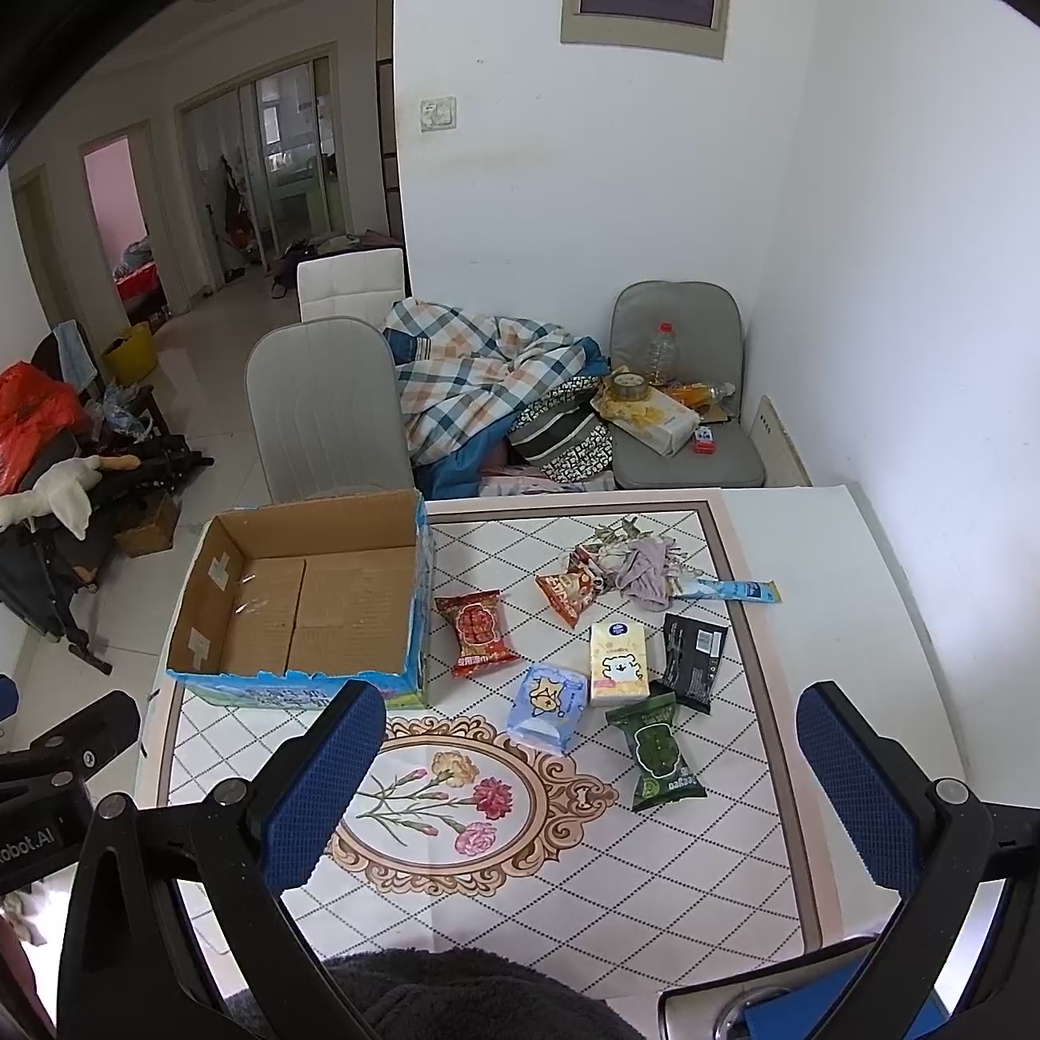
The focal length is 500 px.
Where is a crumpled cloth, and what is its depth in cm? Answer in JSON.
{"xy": [647, 573], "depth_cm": 62.3}
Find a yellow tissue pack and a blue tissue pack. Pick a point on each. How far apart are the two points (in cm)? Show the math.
Yellow tissue pack: pixel (617, 665), depth ≈ 52.7 cm
Blue tissue pack: pixel (545, 709), depth ≈ 51.1 cm
Offset in the image plane ≈ 9.0 cm
Depth offset = 52.7 - 51.1 = 1.6 cm
Total distance = √(offset in the image plane² + depth offset²) = √(9.0² + 1.6²) = 9.1 cm
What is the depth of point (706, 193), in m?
0.976
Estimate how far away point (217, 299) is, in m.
2.969
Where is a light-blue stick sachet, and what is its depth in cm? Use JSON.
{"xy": [727, 590], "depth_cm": 62.4}
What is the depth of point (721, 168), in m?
0.918
